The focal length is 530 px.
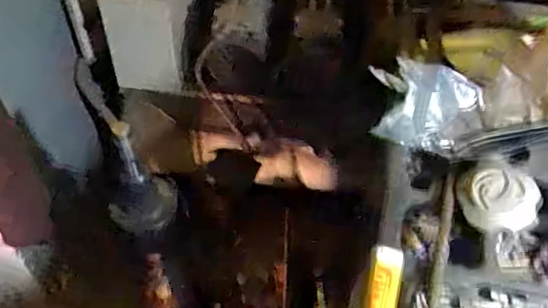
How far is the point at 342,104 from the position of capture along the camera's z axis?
1304 millimetres

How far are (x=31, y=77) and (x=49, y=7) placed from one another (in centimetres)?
18.0

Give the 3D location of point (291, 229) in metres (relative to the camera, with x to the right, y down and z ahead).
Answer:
(0.047, 0.200, 1.409)

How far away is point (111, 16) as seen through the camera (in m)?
1.172

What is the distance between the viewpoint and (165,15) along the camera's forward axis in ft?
3.811

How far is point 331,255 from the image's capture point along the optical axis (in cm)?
140.4

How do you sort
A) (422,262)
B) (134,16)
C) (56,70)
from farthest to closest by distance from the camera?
1. (56,70)
2. (134,16)
3. (422,262)

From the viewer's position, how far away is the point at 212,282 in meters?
1.326

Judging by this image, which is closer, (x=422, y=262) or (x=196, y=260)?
(x=422, y=262)

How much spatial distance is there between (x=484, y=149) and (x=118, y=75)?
91.0 cm

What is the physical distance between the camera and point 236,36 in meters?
1.187

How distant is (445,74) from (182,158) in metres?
0.827

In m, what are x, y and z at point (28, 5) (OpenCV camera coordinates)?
(-0.573, -0.347, 1.241)

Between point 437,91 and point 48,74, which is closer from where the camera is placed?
point 437,91

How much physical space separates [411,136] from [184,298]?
855 mm

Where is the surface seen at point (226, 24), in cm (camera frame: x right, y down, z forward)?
(-10.2, -28.1, 115.0)

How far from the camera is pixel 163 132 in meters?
1.336

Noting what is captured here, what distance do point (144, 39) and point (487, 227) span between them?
886mm

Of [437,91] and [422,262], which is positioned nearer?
[422,262]

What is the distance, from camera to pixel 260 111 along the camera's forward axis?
1.331 m

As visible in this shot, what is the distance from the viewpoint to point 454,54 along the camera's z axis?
2.636 ft

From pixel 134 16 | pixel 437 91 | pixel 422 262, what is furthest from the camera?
pixel 134 16

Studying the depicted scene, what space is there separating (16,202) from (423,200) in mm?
910
